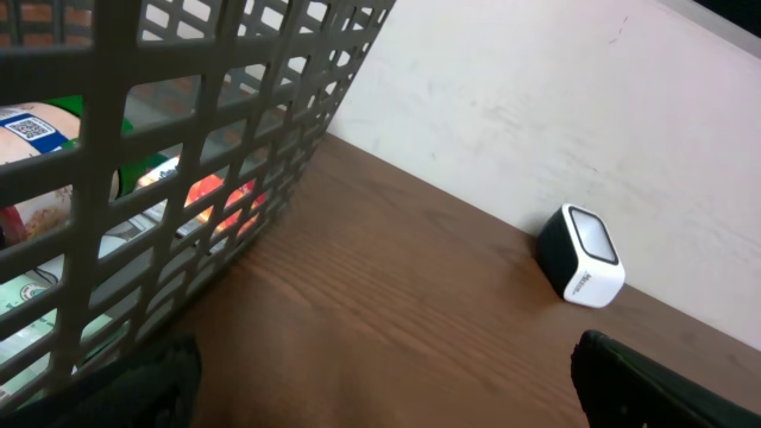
Operator: The square code label at pixel x=24, y=125, relative to the gripper: left side or right side? Tell me briefly.
Robot: Looks like left.
Operator: By how much should the gripper move forward to bring its tips level with the square code label at pixel x=24, y=125? Tell me briefly.
Robot: I'd say 4.6 inches.
Operator: To line the tool tip up with the square code label at pixel x=24, y=125, do you move up or down in the image? Tell me briefly.
Robot: Direction: up.
